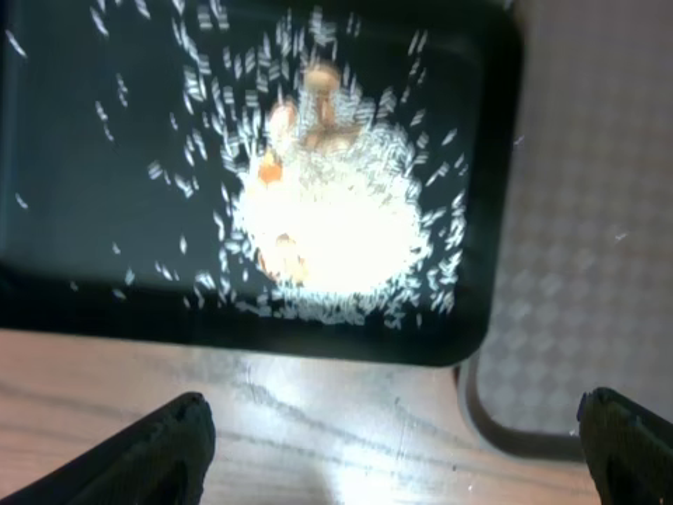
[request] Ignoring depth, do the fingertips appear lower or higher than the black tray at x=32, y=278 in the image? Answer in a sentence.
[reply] The fingertips are lower in the image.
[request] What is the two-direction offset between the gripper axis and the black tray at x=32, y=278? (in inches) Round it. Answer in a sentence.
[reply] You'd move 8 inches left and 2 inches down.
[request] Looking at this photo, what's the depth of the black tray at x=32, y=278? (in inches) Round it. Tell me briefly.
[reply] 10 inches, roughly.
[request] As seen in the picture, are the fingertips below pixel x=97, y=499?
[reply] No.
